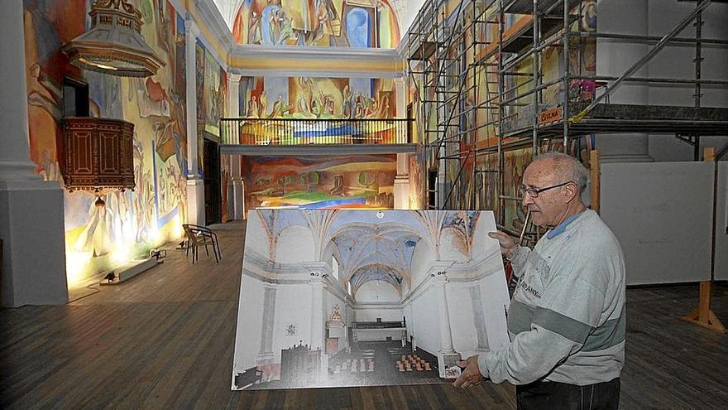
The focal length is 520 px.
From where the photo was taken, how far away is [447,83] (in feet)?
50.9

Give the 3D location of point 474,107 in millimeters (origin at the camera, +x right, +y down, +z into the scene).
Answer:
(1997, -1765, 9406)

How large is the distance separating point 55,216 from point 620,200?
7.00m

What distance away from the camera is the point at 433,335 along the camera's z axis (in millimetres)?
3051

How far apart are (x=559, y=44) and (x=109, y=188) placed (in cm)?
706

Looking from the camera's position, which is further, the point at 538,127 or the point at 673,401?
the point at 538,127

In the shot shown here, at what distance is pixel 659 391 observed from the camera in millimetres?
3947

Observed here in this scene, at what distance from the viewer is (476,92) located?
12.2m

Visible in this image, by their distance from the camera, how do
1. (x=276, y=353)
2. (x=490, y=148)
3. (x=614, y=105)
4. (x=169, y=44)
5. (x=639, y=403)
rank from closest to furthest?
(x=276, y=353) < (x=639, y=403) < (x=614, y=105) < (x=490, y=148) < (x=169, y=44)

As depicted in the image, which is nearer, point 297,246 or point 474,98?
point 297,246

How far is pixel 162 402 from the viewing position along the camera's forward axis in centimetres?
383

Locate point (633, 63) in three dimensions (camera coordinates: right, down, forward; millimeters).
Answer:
(3894, -2046, 7523)

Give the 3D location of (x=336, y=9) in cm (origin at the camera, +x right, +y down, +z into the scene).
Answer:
(-116, -814, 2169)

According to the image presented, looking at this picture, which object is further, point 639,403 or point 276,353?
point 639,403

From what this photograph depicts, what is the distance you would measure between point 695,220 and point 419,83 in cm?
1407

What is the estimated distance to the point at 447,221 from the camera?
3406mm

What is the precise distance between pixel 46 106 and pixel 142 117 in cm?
370

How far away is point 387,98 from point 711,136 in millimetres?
14906

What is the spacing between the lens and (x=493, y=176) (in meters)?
11.5

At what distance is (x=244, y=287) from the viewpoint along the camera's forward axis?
3.05 meters

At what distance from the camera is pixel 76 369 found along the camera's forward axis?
448cm

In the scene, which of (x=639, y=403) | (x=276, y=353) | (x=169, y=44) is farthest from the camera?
(x=169, y=44)

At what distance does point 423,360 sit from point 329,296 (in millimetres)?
673
